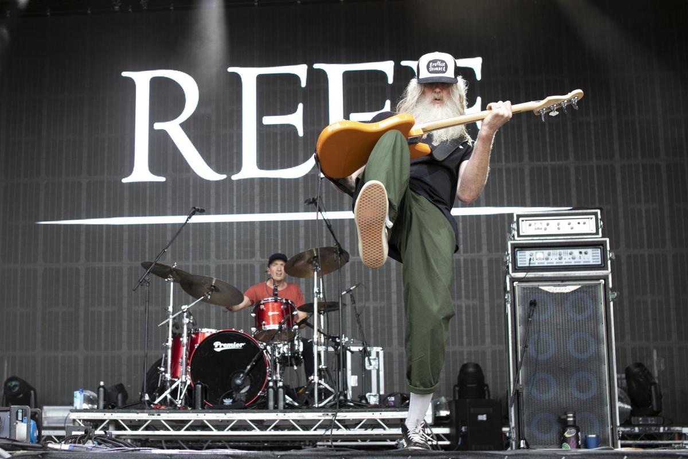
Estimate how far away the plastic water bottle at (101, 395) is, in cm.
596.9
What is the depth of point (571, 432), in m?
4.539
